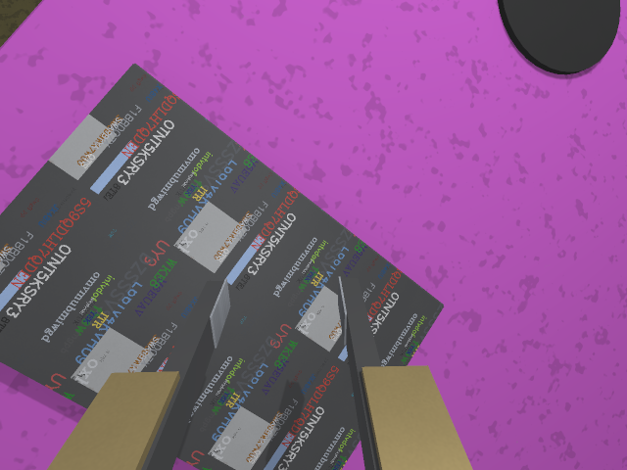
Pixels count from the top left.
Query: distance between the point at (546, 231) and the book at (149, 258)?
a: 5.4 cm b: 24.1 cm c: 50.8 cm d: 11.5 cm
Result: b: 24.1 cm
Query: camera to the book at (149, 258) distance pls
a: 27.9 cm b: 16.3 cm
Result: b: 16.3 cm
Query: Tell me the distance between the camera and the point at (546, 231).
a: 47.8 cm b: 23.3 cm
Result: b: 23.3 cm
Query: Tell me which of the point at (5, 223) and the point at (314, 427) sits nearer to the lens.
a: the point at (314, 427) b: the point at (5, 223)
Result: b: the point at (5, 223)
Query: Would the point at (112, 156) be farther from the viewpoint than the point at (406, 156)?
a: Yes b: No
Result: b: No
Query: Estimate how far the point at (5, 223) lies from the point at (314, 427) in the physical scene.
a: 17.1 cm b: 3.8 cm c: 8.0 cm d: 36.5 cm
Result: a: 17.1 cm
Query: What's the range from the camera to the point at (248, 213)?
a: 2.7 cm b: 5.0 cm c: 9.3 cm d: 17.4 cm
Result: d: 17.4 cm
